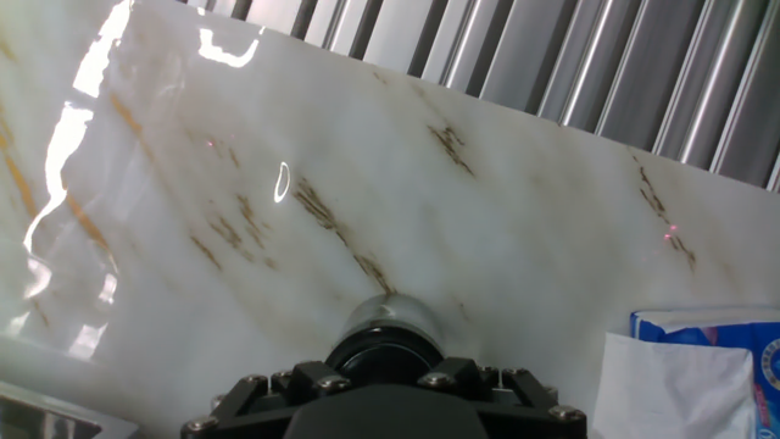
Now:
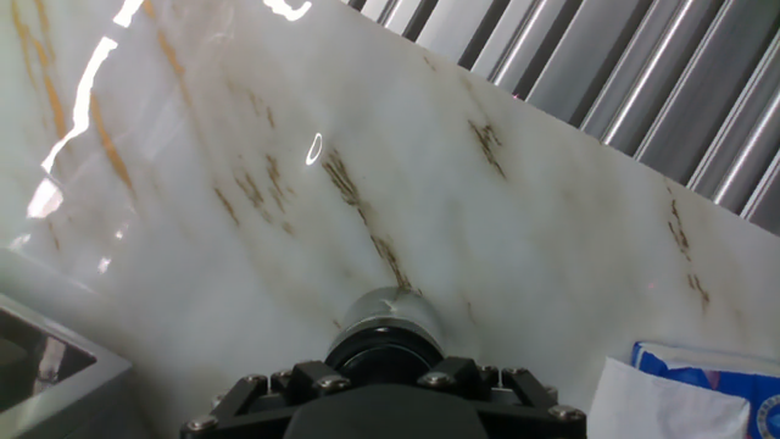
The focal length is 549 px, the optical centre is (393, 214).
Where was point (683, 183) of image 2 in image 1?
[647, 149]
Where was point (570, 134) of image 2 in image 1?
[529, 122]
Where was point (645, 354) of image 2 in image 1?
[642, 323]
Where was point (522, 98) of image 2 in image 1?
[475, 95]
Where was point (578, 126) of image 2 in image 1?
[535, 113]
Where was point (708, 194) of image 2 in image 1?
[674, 156]
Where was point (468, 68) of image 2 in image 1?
[418, 76]
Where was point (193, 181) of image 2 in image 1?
[168, 233]
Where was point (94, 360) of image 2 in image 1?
[99, 429]
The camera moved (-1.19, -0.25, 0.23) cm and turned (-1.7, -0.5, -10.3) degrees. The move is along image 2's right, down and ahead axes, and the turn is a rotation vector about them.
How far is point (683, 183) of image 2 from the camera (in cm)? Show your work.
In image 1: (647, 149)
Lens distortion: small
Without the rotation = (647, 149) rotated by (1.7, 0.5, 10.3) degrees = (663, 180)
Parallax in x = 663 - 683 = -20 px
Pixels from centre = 663 - 393 = 270 px
Depth = (focal length * move right - pixels from centre * move ahead) / parallax = (549 * (-1.19) - 270 * 0.23) / (-20) = (-653.31 - 62.1) / (-20) = -715.41 / (-20) = 35.8 cm
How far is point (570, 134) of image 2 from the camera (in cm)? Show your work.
In image 1: (529, 122)
Lens distortion: small
Without the rotation = (529, 122) rotated by (1.7, 0.5, 10.3) degrees = (551, 132)
Parallax in x = 551 - 570 = -19 px
Pixels from centre = 551 - 393 = 158 px
Depth = (focal length * move right - pixels from centre * move ahead) / parallax = (549 * (-1.19) - 158 * 0.23) / (-19) = (-653.31 - 36.34) / (-19) = -689.65 / (-19) = 36.3 cm
